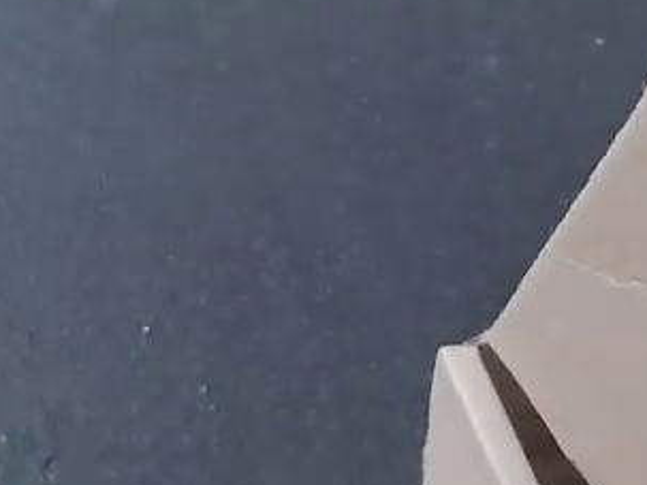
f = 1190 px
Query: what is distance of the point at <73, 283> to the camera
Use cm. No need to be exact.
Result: Roughly 30 cm.
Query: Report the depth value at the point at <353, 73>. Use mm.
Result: Roughly 329 mm.
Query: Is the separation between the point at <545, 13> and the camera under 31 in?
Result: Yes.
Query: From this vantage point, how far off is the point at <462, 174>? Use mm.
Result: Roughly 312 mm.
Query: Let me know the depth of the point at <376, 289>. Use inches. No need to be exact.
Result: Roughly 12 in.
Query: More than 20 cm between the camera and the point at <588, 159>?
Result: Yes.
